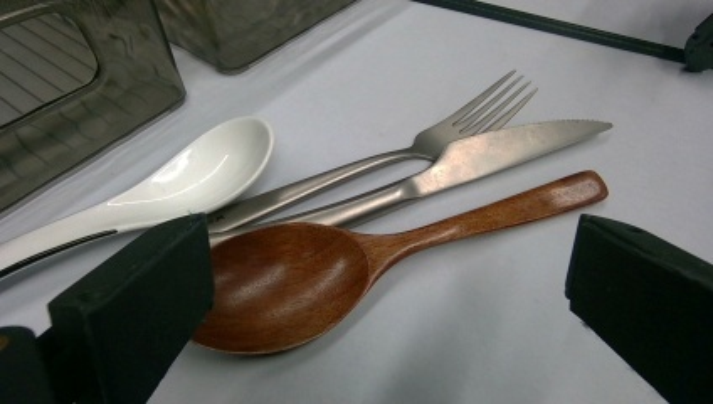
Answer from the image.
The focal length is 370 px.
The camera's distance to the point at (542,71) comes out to 23.0 centimetres.
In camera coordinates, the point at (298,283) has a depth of 12.7 centimetres.
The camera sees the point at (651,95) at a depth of 22.3 centimetres.
